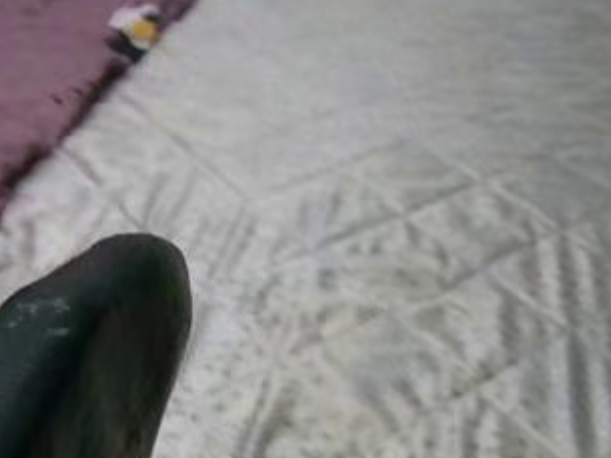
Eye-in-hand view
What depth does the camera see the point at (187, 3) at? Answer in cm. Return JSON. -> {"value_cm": 107.2}
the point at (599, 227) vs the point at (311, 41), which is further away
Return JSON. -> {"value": "point at (311, 41)"}
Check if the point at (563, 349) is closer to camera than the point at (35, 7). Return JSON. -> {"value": true}
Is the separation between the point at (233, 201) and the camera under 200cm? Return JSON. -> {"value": true}
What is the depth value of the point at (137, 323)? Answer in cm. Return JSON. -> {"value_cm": 8.8}
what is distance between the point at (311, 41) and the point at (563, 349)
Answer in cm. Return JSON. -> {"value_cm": 55.6}
